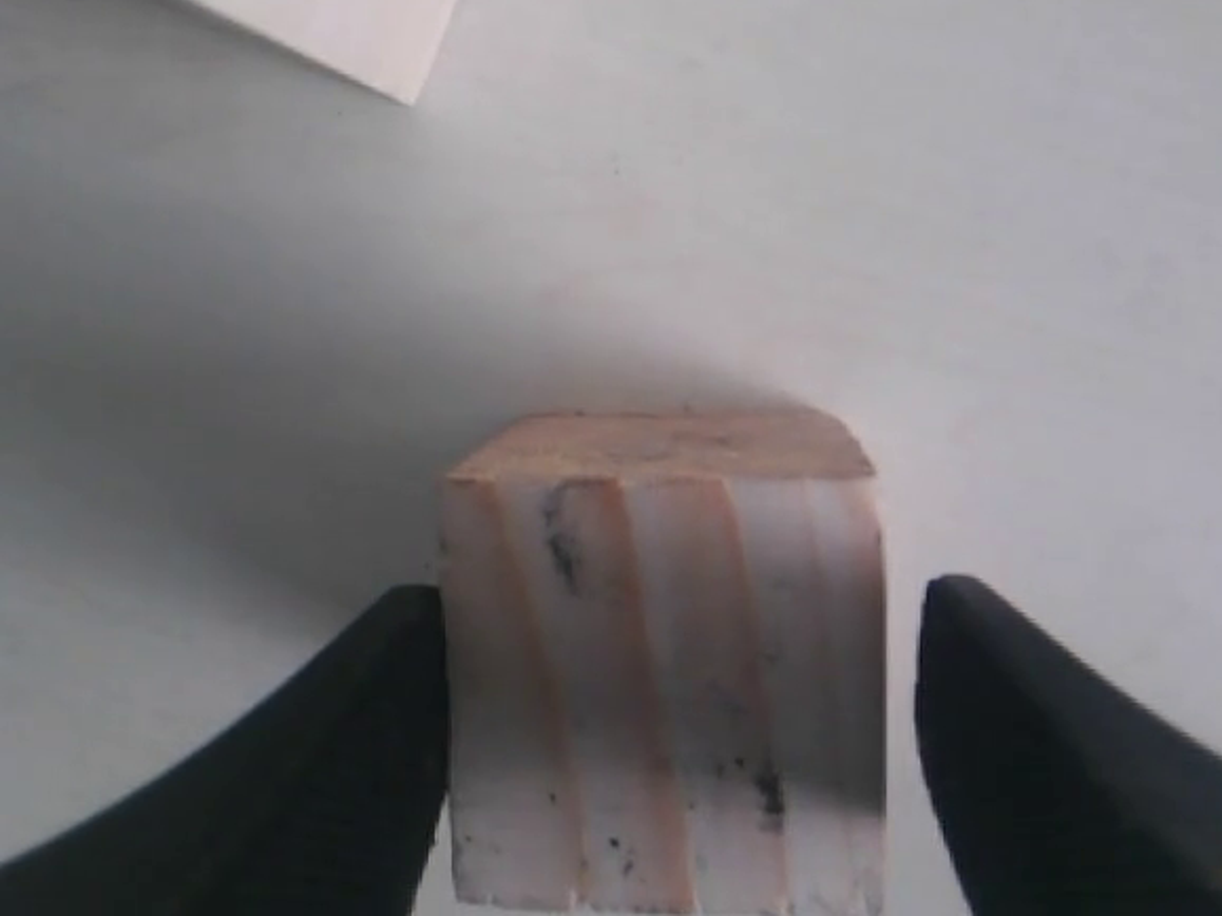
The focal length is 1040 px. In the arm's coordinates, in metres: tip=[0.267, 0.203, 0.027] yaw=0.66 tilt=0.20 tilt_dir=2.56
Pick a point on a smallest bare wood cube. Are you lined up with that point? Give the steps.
Smallest bare wood cube: at (663, 579)
Going straight down, the gripper lands at: (685, 660)
Offset right in the image ≈ -0.002 m
Offset up in the image ≈ 0.012 m
Image right, in the arm's axes = (cos(yaw), sin(yaw)) = (cos(0.66), sin(0.66)) = (0.790, 0.613)
Image up, in the arm's axes = (-sin(yaw), cos(yaw)) = (-0.613, 0.790)
Move = offset right * image right + offset up * image up = -0.002 * (0.790, 0.613) + 0.012 * (-0.613, 0.790) = (-0.009, 0.008) m
Goal = tip + move = (0.267, 0.203) + (-0.009, 0.008) = (0.258, 0.211) m
Distance to move = sqrt((-0.009)^2 + 0.008^2) = 0.012 m
Lined up (within 0.02 m)? 0.012 < 0.02, so yes
